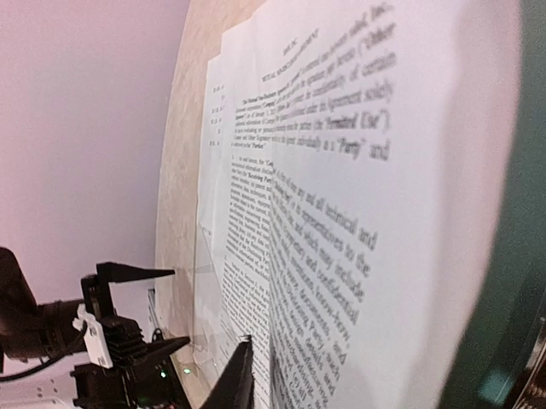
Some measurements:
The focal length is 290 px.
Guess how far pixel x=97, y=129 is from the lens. 41.1 cm.
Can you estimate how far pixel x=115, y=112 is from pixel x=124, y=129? 3.5 cm or so.
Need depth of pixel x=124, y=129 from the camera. Roughly 43.7 cm.
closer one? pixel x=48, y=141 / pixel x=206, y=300 Looks like pixel x=206, y=300.
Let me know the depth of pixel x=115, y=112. Somewhere near 41.9 cm.
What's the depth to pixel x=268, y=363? The depth is 14.3 cm.
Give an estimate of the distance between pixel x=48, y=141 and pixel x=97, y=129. I get 9.1 cm.
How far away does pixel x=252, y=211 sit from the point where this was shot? The depth is 16.7 cm.
